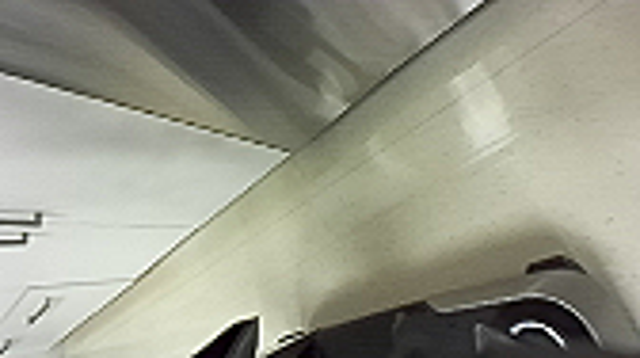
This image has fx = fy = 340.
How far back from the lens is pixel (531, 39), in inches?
Its depth is about 26.5 in.
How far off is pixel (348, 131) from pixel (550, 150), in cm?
Close to 45.0 cm.
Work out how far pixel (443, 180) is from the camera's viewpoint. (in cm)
Maybe 74.3 cm.
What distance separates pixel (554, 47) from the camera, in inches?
Around 25.6 in.
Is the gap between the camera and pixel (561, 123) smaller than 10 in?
no
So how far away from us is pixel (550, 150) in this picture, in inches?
Its depth is about 25.0 in.
